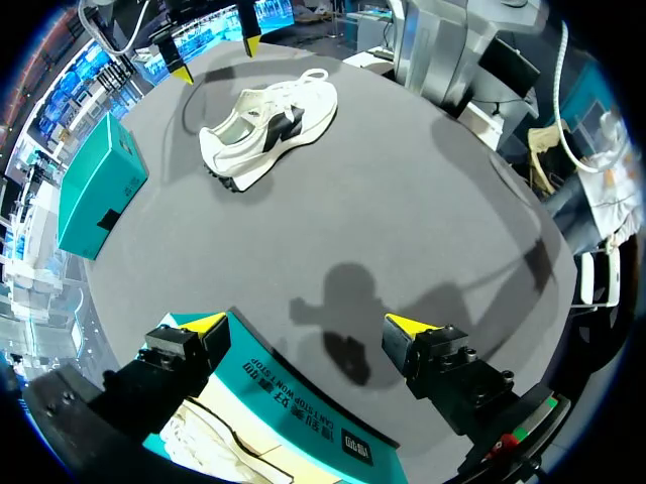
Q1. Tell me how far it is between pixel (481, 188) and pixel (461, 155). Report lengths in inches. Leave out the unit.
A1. 3.1

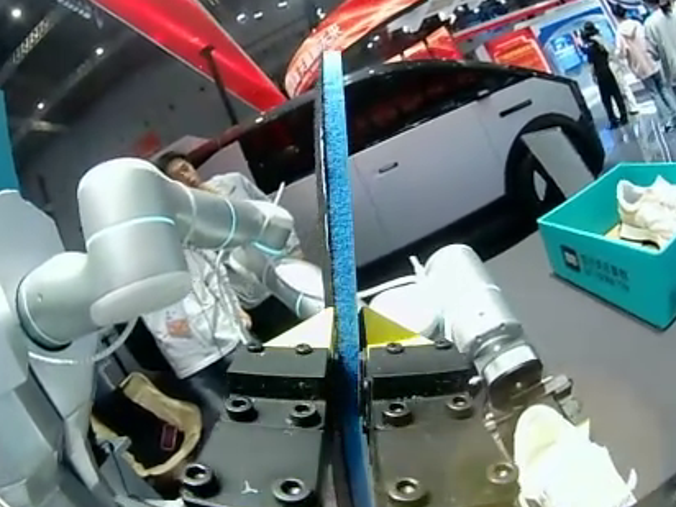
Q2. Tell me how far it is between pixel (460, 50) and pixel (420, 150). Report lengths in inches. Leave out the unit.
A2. 195.2

